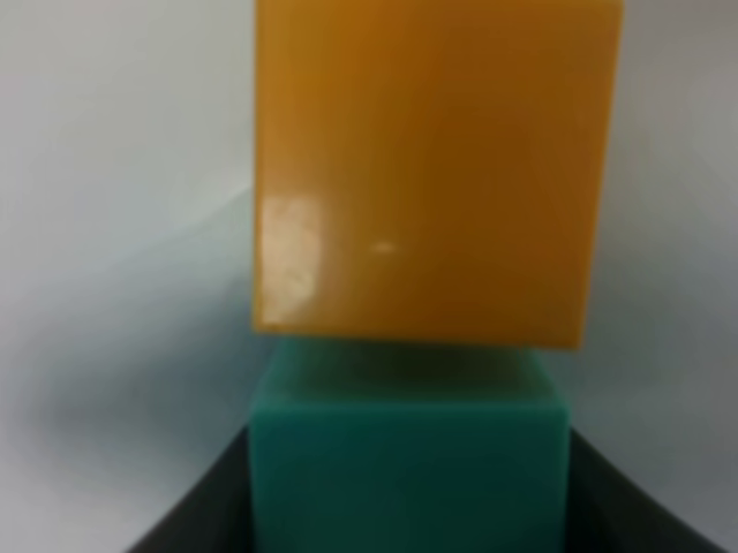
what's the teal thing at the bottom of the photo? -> a cube-shaped block
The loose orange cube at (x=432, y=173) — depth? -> About 0.08 m
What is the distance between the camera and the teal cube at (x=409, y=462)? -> About 0.09 m
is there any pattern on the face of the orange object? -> no, it's plain and smooth with a couple of pale shiny reflections.
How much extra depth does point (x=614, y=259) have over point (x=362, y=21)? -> About 0.04 m
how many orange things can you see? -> there's just one orange thing.
